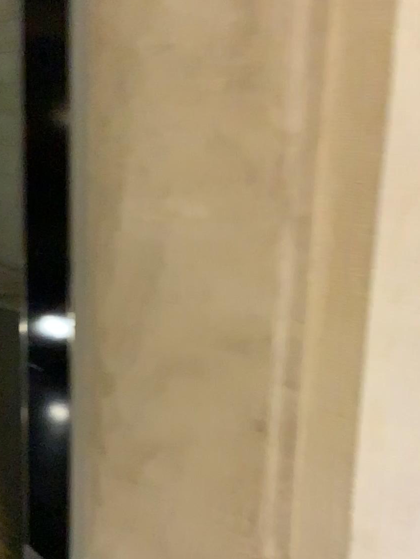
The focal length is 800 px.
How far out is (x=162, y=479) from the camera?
2.13 metres

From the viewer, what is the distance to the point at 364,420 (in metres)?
1.81

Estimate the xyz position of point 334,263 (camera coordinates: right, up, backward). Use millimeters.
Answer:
(277, 36, -1816)

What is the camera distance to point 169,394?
2074mm

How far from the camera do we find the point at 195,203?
195 centimetres

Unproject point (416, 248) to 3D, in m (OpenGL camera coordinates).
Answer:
(0.47, 0.07, -1.87)

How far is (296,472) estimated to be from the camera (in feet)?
6.39

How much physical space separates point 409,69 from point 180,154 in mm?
551

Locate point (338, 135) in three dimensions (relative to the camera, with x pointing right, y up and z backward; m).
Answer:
(0.27, 0.31, -1.76)

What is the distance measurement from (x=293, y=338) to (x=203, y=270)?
27 centimetres

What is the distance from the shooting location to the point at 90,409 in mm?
2247

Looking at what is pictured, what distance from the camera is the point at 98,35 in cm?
205

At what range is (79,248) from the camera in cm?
215

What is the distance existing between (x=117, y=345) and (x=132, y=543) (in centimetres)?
57

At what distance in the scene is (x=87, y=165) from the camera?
2108 mm
